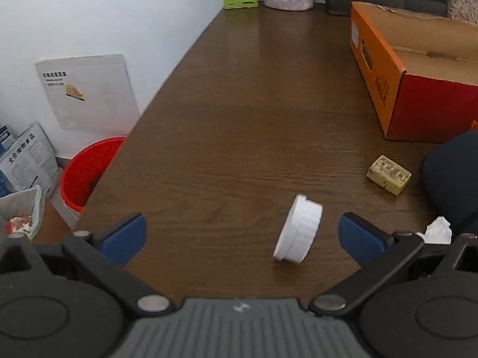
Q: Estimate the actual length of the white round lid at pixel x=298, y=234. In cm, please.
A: 3.8 cm
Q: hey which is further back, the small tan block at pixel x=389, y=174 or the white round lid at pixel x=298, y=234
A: the small tan block
